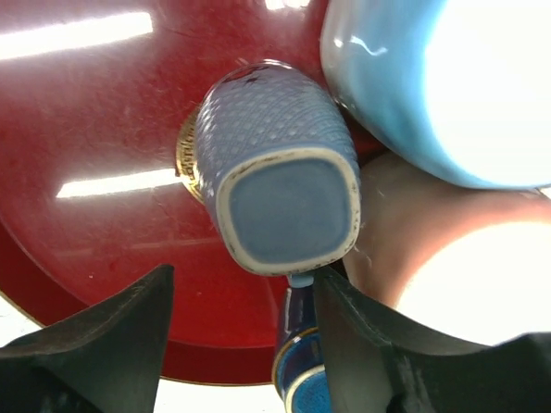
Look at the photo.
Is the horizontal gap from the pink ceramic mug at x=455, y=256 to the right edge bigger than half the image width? No
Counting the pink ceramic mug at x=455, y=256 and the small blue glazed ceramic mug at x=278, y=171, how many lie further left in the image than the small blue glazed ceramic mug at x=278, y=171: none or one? None
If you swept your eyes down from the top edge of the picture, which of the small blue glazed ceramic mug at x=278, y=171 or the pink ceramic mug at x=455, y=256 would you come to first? The small blue glazed ceramic mug
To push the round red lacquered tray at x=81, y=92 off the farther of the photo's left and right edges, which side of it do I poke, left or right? Left
